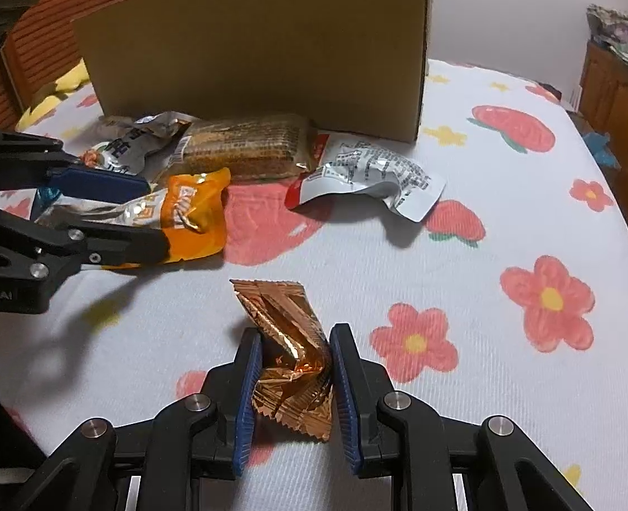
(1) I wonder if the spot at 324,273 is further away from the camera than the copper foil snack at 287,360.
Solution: yes
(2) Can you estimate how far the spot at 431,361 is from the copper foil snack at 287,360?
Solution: about 0.056 meters
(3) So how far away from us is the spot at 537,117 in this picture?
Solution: about 0.248 meters
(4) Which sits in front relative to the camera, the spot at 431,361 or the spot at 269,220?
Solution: the spot at 431,361
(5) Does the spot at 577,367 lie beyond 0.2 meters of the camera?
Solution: no
